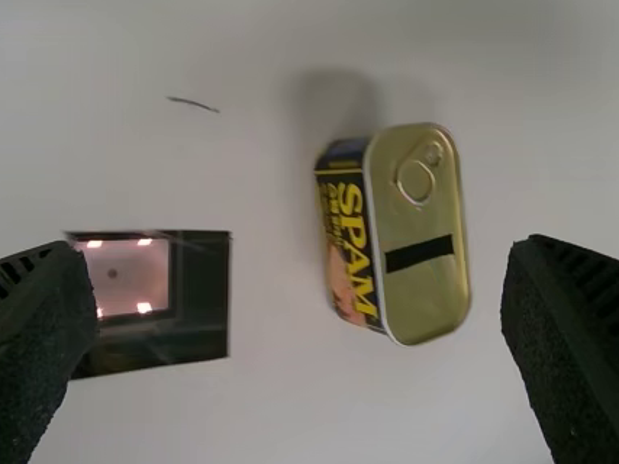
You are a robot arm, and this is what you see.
Q1. Which sits further from the lens, the spot at pixel column 187, row 83 or the spot at pixel column 479, row 152?
A1. The farther one is the spot at pixel column 479, row 152.

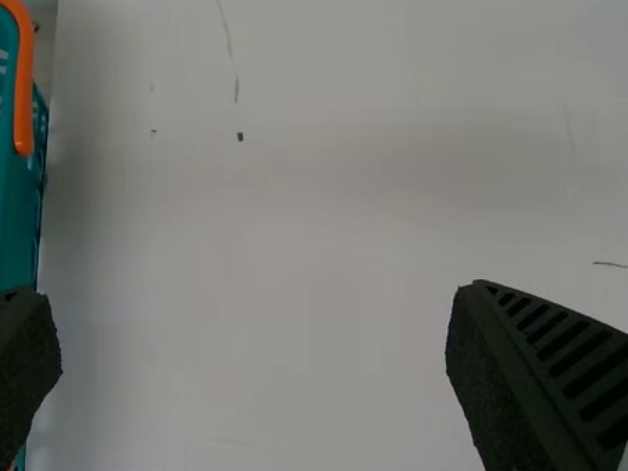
Q2. Which sits further from the lens, the spot at pixel column 553, row 345 or the spot at pixel column 225, row 446?
A2. The farther one is the spot at pixel column 225, row 446.

